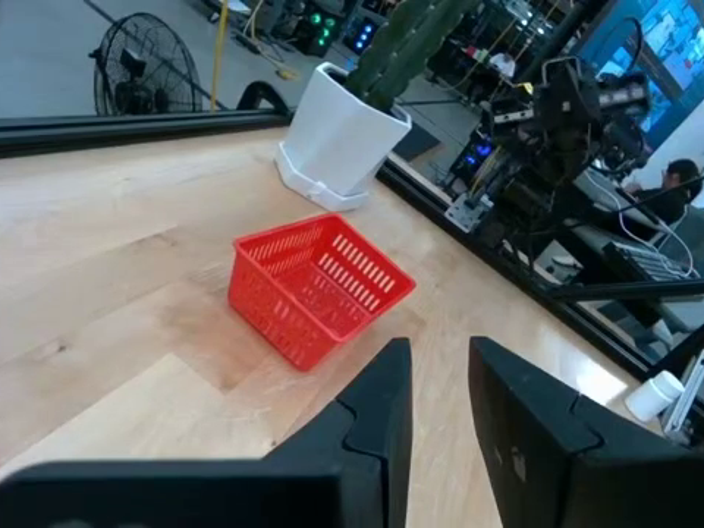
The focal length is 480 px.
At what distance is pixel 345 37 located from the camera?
5.292m

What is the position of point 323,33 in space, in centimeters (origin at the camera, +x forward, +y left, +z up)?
(504.1, 29.0, 243.0)

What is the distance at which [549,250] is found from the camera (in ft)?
3.697

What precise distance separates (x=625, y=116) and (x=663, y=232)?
3.295 feet

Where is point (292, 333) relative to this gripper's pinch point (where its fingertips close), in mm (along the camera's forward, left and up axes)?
(260, 64, -33)

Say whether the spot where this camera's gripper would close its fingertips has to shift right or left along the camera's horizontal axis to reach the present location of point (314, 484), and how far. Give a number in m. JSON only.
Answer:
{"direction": "left", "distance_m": 0.022}

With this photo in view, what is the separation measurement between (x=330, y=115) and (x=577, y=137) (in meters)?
0.308

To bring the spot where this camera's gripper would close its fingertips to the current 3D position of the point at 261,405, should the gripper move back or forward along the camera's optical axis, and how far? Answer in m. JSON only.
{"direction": "forward", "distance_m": 0.226}

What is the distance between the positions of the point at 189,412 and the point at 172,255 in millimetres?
148

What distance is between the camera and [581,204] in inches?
43.46

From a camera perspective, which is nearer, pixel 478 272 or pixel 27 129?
pixel 27 129

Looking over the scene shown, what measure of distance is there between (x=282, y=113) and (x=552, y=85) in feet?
1.306

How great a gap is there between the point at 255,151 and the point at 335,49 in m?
5.224

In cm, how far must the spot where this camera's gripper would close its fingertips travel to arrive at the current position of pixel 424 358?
38.1

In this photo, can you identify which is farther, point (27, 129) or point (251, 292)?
point (27, 129)

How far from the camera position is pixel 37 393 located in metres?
0.266

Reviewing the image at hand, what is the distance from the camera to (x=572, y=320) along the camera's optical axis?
2.482 feet

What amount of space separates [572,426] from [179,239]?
403 millimetres

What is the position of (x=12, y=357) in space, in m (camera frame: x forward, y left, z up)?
(0.275, 0.185, -0.051)

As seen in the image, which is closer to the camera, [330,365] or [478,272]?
[330,365]

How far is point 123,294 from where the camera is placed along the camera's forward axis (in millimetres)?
346

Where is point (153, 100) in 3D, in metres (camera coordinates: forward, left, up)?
(1.757, 0.704, 0.583)

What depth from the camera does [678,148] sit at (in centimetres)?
478.8

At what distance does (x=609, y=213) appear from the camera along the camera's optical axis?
1.093 m

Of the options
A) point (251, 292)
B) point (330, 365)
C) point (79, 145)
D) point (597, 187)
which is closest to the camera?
point (251, 292)

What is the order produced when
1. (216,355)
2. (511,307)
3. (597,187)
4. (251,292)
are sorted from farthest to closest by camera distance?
(597,187) → (511,307) → (251,292) → (216,355)

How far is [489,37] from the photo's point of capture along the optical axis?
471.9 centimetres
